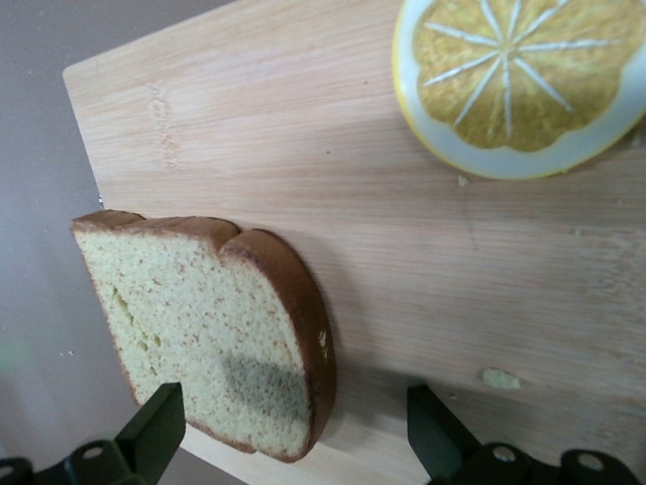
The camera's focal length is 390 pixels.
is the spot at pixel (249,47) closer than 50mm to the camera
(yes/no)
no

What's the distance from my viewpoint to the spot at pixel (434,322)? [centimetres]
12.5cm

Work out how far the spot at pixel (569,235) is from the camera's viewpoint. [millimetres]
96mm

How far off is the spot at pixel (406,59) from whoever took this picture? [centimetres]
10.1cm

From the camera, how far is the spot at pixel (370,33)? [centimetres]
10.6cm

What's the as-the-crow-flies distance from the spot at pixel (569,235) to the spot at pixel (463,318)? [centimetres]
3.9cm

